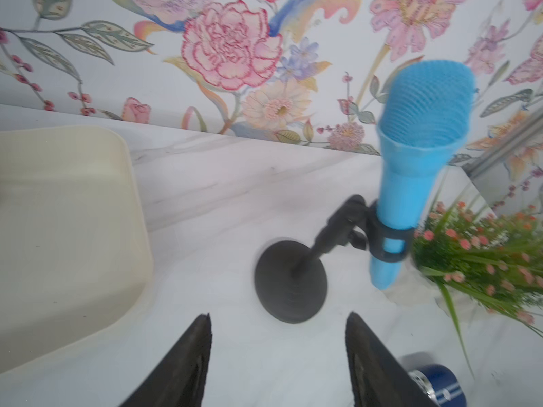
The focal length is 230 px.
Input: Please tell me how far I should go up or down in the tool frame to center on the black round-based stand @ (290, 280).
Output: You'd move 15.8 cm down.
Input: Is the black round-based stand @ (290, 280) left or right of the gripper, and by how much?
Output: It's 1.6 cm right.
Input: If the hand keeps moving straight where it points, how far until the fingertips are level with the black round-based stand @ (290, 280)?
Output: Approx. 18.0 cm.
